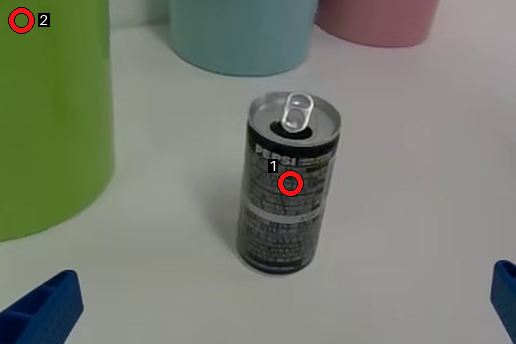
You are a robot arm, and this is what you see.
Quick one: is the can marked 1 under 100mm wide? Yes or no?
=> yes
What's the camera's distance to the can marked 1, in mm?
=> about 299mm
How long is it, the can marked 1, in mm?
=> about 112mm
